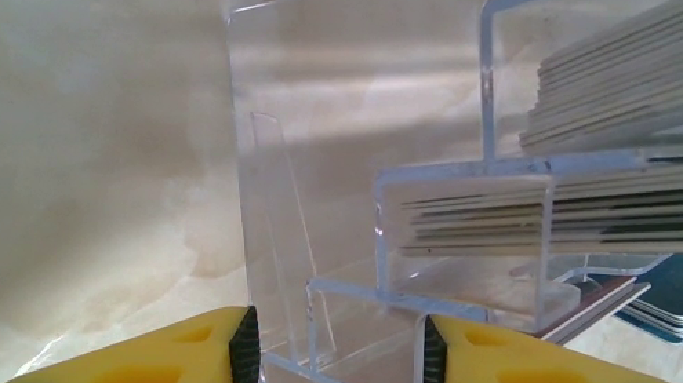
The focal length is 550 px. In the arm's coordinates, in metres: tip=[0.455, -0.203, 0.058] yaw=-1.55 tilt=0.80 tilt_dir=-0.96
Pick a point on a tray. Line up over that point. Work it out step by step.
Tray: pixel (358, 146)
Spot straight below the gripper: (224, 281)
Error right in the image ≈ 0.040 m
Error up in the image ≈ 0.029 m
Image right, in the arm's axes = (cos(yaw), sin(yaw)) = (cos(-1.55), sin(-1.55)) = (0.021, -1.000)
Image up, in the arm's axes = (-sin(yaw), cos(yaw)) = (1.000, 0.021)
Move = error right × image right + error up × image up = 0.040 × (0.021, -1.000) + 0.029 × (1.000, 0.021) = (0.030, -0.039) m
New position = tip + move = (0.455, -0.203) + (0.030, -0.039) = (0.485, -0.242) m
Distance to move = √(0.030² + (-0.039)²) = 0.049 m
Already lined up (within 0.02 m)? 0.049 ≥ 0.02, so no
